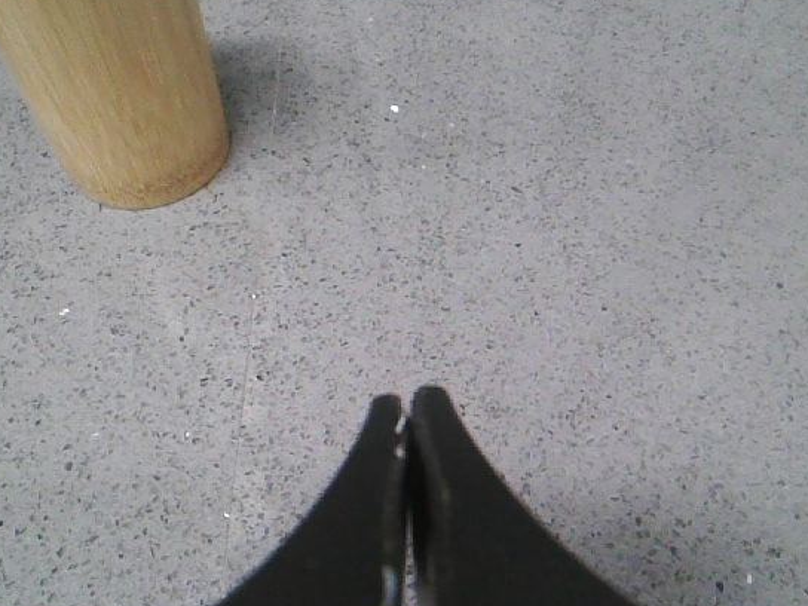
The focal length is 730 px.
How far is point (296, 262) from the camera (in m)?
0.329
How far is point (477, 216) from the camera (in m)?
0.348
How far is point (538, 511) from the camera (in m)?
0.272
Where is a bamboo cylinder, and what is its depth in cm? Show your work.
Position in the image: (91, 49)
Opposite edges: (9, 67), (202, 18)
Size in the image = √((202 - 9)² + (67 - 18)²) = 199 px
True size ≈ 7.2 cm
Distance = focal length × true size / size in the image = 730 × 7.2 / 199 = 26.4 cm
